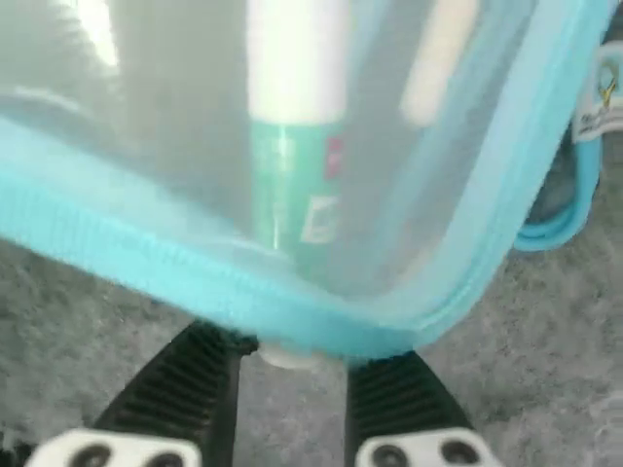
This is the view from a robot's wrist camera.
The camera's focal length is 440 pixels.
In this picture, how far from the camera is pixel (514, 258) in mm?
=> 194 mm
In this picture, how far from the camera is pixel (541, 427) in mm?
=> 240 mm
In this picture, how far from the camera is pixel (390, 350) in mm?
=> 100 mm
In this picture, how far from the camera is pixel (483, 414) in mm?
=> 236 mm
